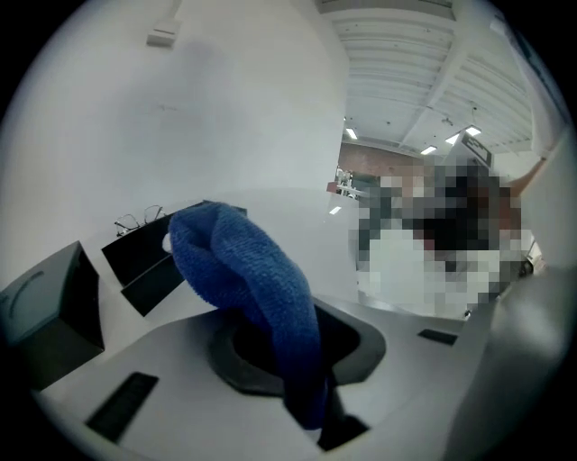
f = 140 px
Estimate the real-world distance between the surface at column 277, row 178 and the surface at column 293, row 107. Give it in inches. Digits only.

18.3

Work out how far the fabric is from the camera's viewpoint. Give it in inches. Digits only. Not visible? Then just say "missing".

2.4

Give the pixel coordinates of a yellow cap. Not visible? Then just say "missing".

missing

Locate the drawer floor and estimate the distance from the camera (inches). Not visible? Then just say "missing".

missing

